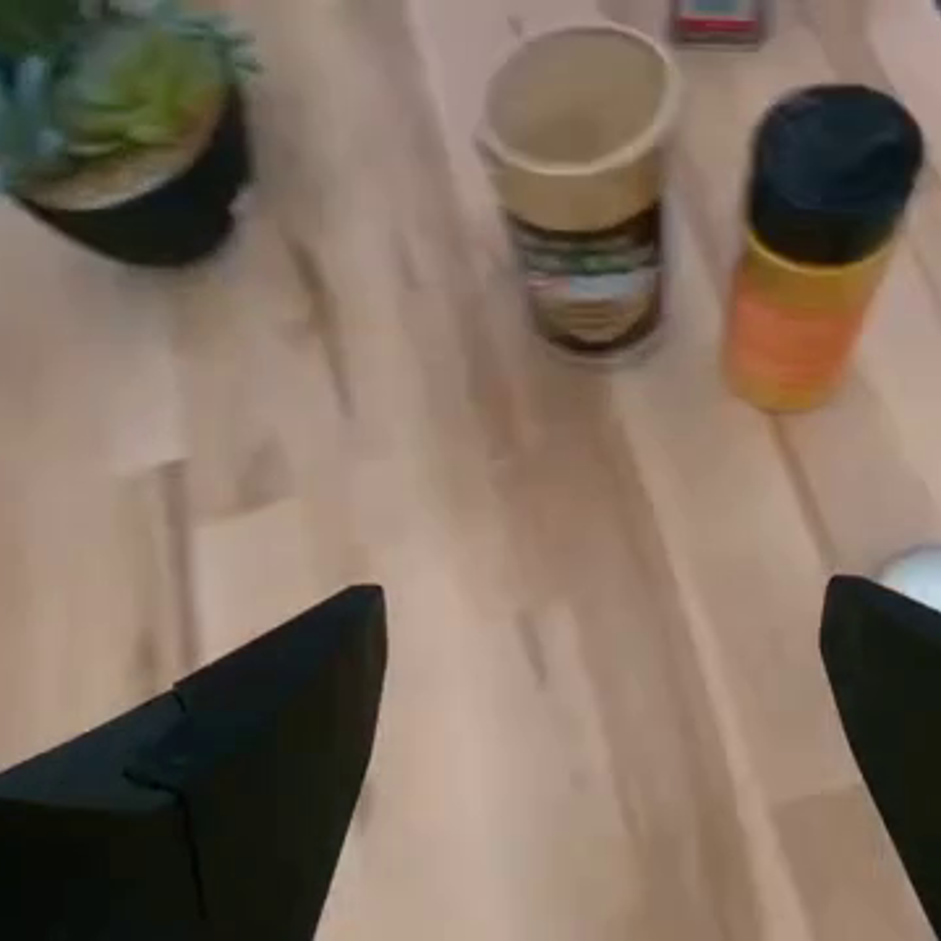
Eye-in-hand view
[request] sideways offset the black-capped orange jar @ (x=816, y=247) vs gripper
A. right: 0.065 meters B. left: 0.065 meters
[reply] A
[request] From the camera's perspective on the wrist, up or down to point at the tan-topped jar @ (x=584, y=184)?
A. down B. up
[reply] B
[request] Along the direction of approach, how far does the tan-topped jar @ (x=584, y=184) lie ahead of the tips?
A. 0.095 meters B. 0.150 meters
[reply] B
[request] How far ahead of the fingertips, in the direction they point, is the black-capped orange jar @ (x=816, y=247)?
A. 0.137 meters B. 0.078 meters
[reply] A
